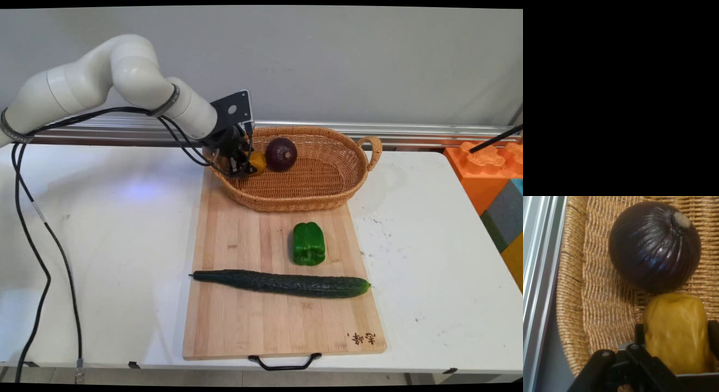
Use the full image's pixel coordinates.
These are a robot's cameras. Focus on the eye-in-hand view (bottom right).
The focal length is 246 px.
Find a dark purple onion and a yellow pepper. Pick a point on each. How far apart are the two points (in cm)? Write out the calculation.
Dark purple onion: at (655, 245), depth ≈ 17.1 cm
Yellow pepper: at (677, 335), depth ≈ 16.4 cm
Difference in the image plane ≈ 6.3 cm
Depth difference = 17.1 - 16.4 = 0.7 cm
Distance = √(difference in the image plane² + depth difference²) = √(6.3² + 0.7²) = 6.3 cm
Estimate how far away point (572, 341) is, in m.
0.20
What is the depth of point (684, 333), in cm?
16.3
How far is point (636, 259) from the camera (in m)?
0.18
